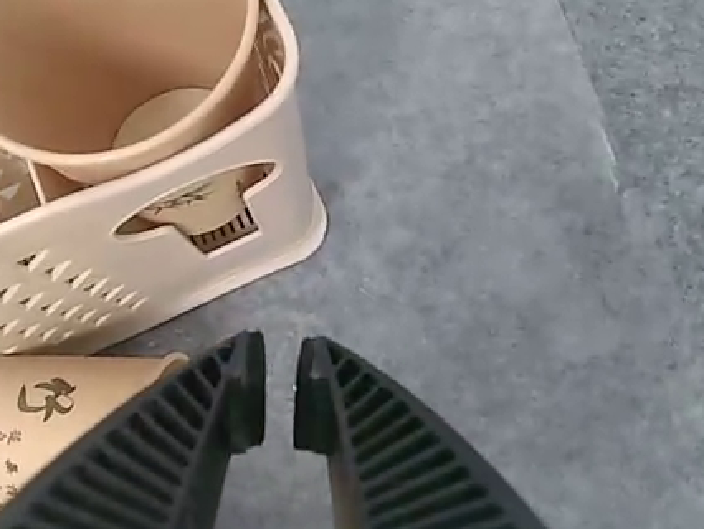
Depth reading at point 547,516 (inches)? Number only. 11.8
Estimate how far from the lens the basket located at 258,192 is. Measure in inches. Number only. 8.8
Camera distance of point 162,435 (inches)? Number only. 4.1
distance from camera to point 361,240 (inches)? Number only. 12.9
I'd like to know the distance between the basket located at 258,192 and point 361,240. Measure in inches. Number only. 4.2
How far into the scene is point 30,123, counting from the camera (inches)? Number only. 7.5
